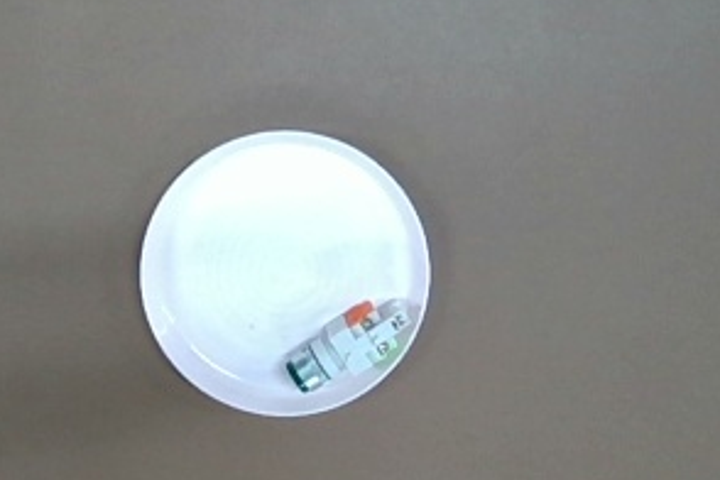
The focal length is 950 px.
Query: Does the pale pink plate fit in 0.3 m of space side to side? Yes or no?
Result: Yes
